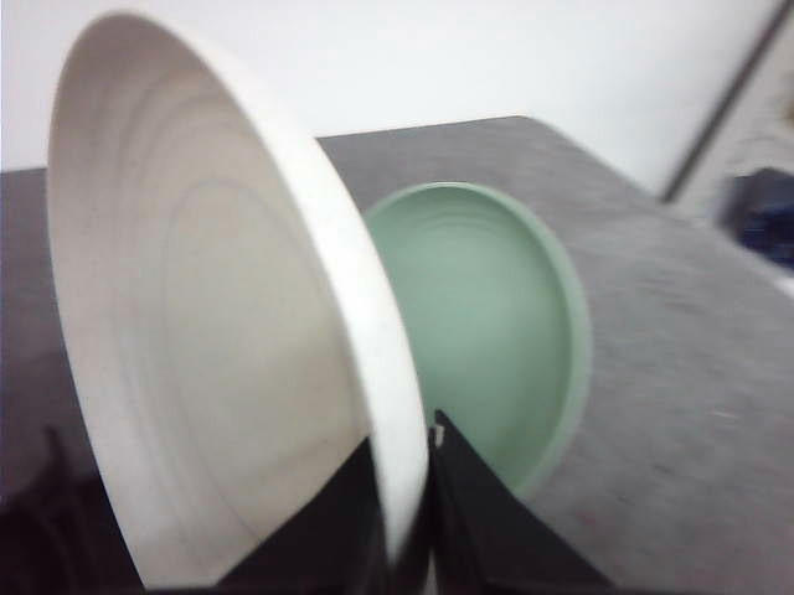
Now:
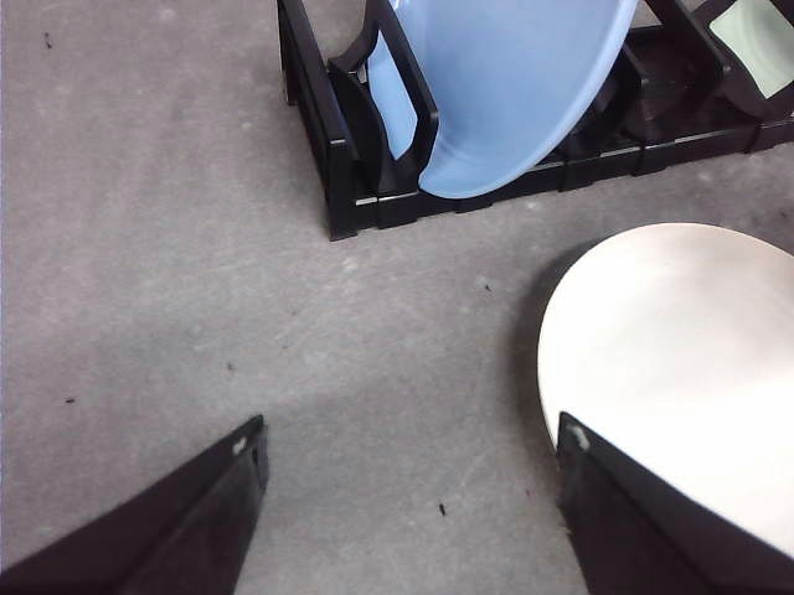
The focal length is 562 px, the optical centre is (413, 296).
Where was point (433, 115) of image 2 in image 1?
out of view
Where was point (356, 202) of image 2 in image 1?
out of view
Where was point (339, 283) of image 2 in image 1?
out of view
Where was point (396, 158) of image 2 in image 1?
out of view
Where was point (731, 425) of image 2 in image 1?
out of view
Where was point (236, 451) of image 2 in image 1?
on the gripper
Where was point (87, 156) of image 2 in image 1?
out of view
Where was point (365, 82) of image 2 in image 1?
out of view
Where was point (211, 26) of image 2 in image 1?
out of view
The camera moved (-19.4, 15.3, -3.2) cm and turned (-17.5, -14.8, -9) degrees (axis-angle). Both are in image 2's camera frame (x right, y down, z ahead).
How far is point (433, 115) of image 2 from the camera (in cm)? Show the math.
In image 1: out of view, so can't triangulate
Estimated depth ≈ 28.2 cm
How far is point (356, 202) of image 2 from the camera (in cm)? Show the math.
In image 1: out of view, so can't triangulate
Estimated depth ≈ 31.9 cm
